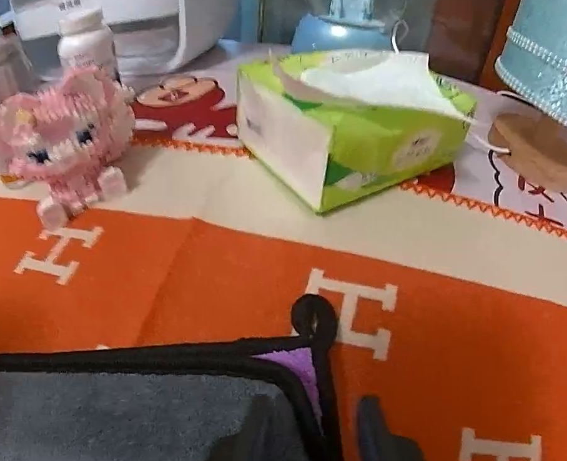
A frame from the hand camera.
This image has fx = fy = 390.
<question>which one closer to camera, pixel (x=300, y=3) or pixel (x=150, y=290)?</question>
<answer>Pixel (x=150, y=290).</answer>
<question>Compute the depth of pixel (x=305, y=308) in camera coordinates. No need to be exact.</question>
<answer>175 millimeters.</answer>
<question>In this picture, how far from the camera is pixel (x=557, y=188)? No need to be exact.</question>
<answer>270 millimeters.</answer>
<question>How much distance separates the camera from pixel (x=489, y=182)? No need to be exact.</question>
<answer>266 millimeters.</answer>
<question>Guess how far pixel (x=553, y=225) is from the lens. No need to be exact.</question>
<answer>235 millimeters.</answer>
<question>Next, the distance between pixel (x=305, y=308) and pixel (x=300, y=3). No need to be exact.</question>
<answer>441 millimeters.</answer>
